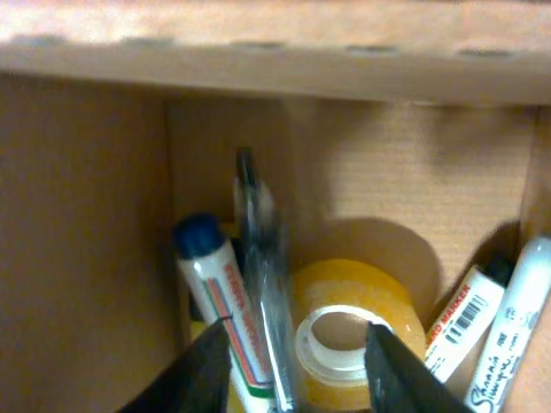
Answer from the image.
Input: A point further along the ray from the tape roll past the red marker at column 470, row 316 lies on which side of the red marker at column 470, row 316, right or left?
Output: right
Input: With left and right reversed by mistake, which of the tape roll or the blue-capped marker at column 209, row 301 would be picked as 'the one on the right'?
Output: the blue-capped marker
Input: If the blue-capped marker at column 209, row 301 stays put and the red marker at column 470, row 316 is nudged so they touch, which way is the red marker at column 470, row 316 nudged, right or left, as the camera sees it?
Output: left
